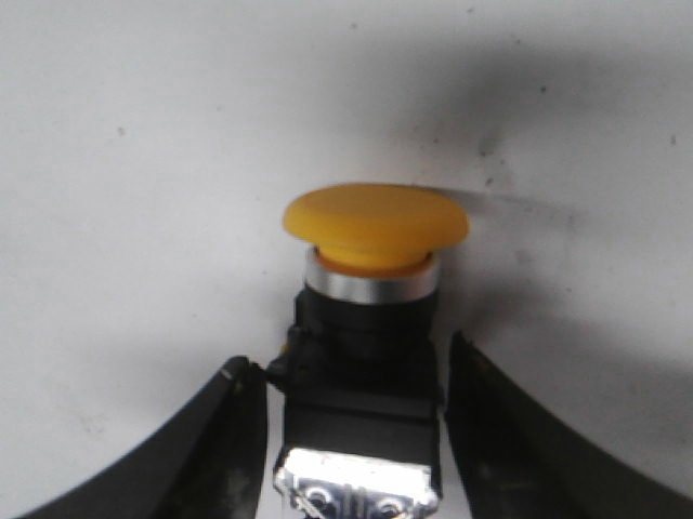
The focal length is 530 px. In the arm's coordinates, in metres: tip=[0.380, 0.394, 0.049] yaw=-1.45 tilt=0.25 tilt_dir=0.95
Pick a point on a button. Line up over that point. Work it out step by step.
Button: at (368, 358)
Spot straight below the gripper: (356, 393)
Offset right in the picture ≈ 0.004 m
Offset up in the picture ≈ 0.012 m
Picture right, in the arm's axes = (cos(yaw), sin(yaw)) = (cos(-1.45), sin(-1.45)) = (0.121, -0.993)
Picture up, in the arm's axes = (-sin(yaw), cos(yaw)) = (0.993, 0.121)
Move = offset right × picture right + offset up × picture up = 0.004 × (0.121, -0.993) + 0.012 × (0.993, 0.121) = (0.012, -0.003) m
New position = tip + move = (0.380, 0.394) + (0.012, -0.003) = (0.392, 0.391) m
Length of the move = √(0.012² + (-0.003)²) = 0.012 m
Lined up before the move (within 0.02 m)? 0.012 < 0.02, so yes
